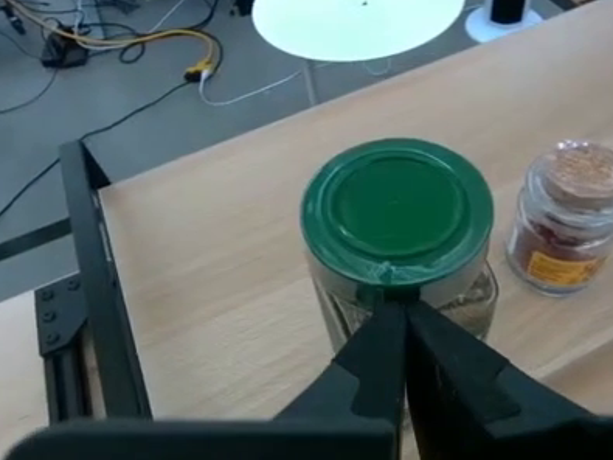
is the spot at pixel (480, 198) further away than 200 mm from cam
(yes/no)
no
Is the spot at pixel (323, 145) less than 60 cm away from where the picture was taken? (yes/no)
yes
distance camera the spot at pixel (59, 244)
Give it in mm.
1602 mm, roughly.
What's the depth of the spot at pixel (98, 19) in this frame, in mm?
The spot at pixel (98, 19) sits about 2361 mm away.
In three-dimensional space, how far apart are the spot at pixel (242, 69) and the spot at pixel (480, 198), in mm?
It's about 2031 mm.
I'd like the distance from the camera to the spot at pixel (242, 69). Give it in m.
2.022 m, roughly.
